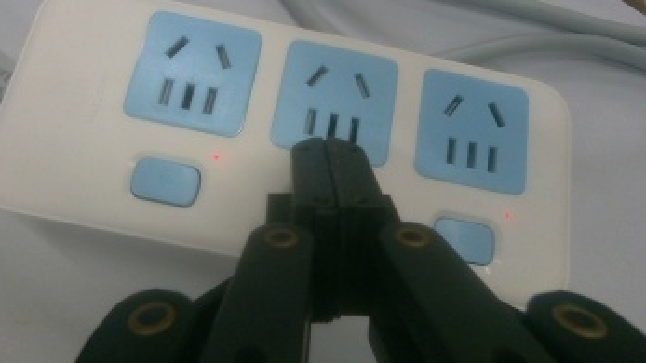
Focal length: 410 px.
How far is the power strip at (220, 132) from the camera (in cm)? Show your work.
True size ≈ 16.3 cm
Endpoints: (10, 89), (568, 203)
Apparent size = √((568 - 10)² + (203 - 89)²) = 570 px
Depth = focal length · true size / apparent size = 410 · 16.3 / 570 = 11.7 cm
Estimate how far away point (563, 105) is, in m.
0.126
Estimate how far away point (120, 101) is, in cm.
11.3
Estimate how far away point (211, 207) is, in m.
0.109
